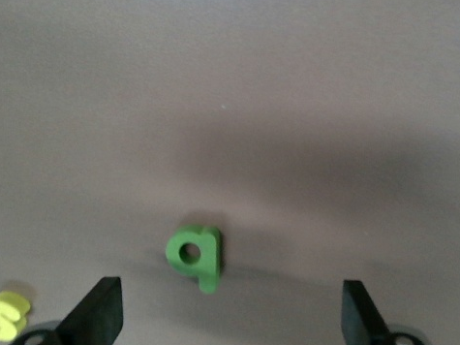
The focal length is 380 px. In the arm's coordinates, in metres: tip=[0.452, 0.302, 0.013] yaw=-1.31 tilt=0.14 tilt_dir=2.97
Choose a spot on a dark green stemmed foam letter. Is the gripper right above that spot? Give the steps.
Dark green stemmed foam letter: at (196, 254)
Spot straight below the gripper: (240, 263)
Error right in the image ≈ -0.021 m
Error up in the image ≈ 0.006 m
Image right, in the arm's axes = (cos(yaw), sin(yaw)) = (cos(-1.31), sin(-1.31)) = (0.258, -0.966)
Image up, in the arm's axes = (-sin(yaw), cos(yaw)) = (0.966, 0.258)
Move = error right × image right + error up × image up = -0.021 × (0.258, -0.966) + 0.006 × (0.966, 0.258) = (0.000, 0.022) m
New position = tip + move = (0.452, 0.302) + (0.000, 0.022) = (0.452, 0.324) m
Distance to move = √(0.000² + 0.022²) = 0.022 m
Lined up (within 0.02 m)? 0.022 ≥ 0.02, so no
